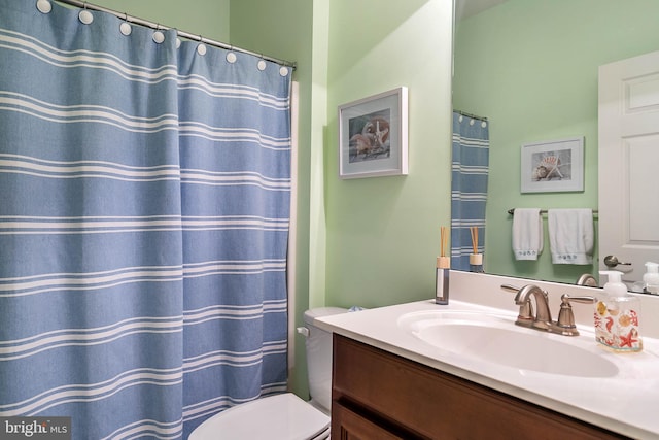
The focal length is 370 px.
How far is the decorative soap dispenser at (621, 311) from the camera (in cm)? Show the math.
Edge pixels: (613, 270), (619, 351)
True size ≈ 17.5 cm
Size in pixels = √((619 - 613)² + (351 - 270)²) = 81 px
Distance = focal length · true size / size in pixels = 370 · 17.5 / 81 = 79.9 cm
